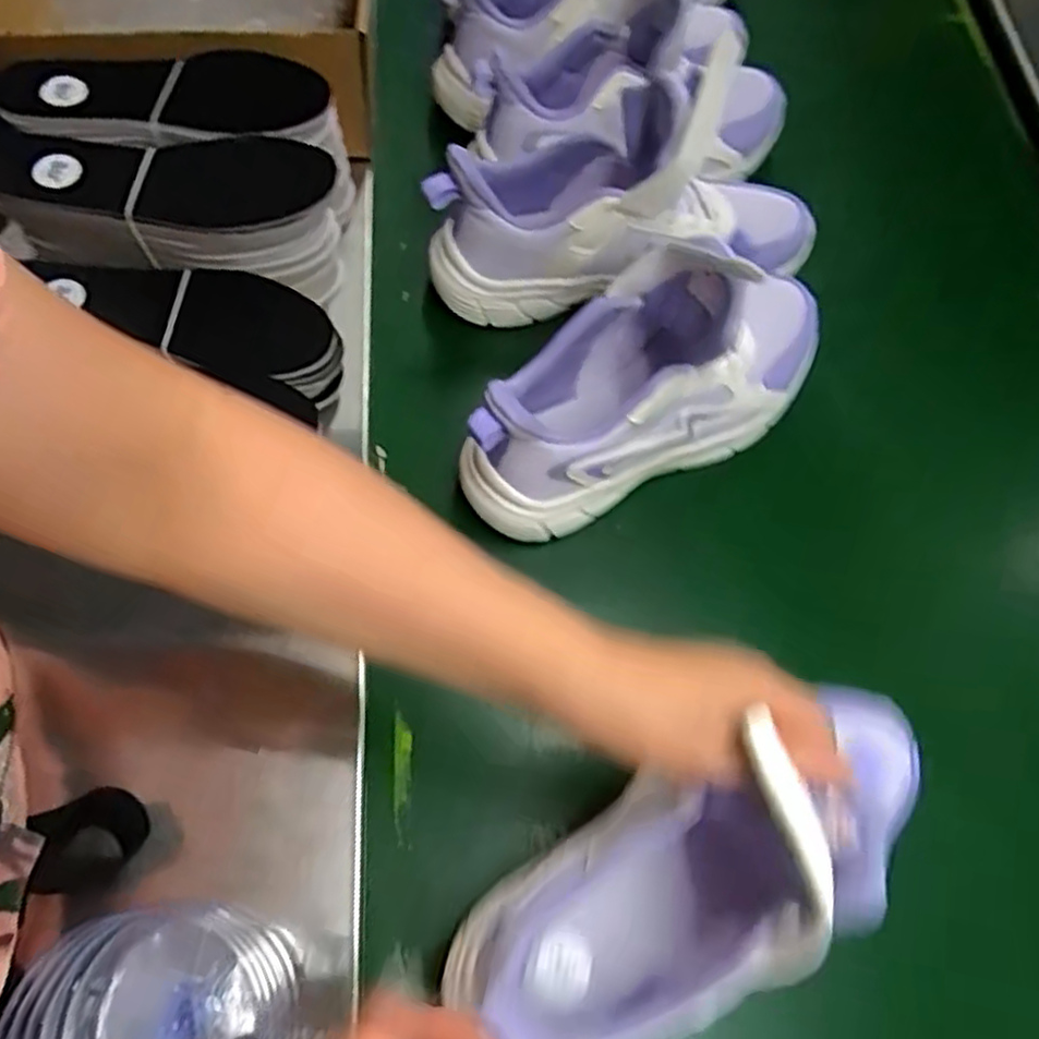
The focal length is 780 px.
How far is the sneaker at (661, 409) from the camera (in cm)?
48.2
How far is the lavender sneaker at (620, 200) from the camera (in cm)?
53.2
